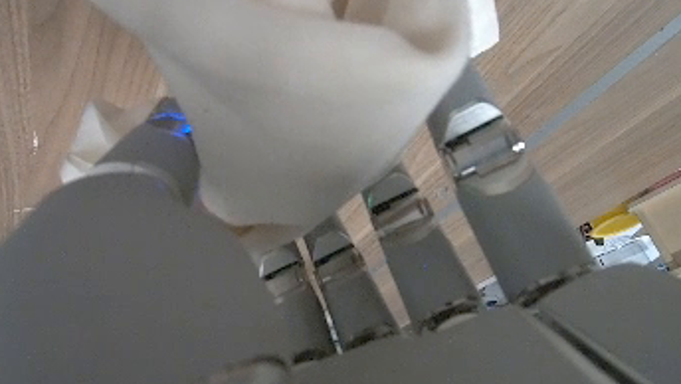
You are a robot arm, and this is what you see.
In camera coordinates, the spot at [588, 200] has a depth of 636 millimetres.
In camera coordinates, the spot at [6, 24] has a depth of 224 millimetres.
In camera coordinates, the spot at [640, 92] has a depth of 463 millimetres.
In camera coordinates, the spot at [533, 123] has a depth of 455 millimetres.
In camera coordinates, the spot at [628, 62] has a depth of 422 millimetres.
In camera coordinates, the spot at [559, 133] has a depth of 482 millimetres.
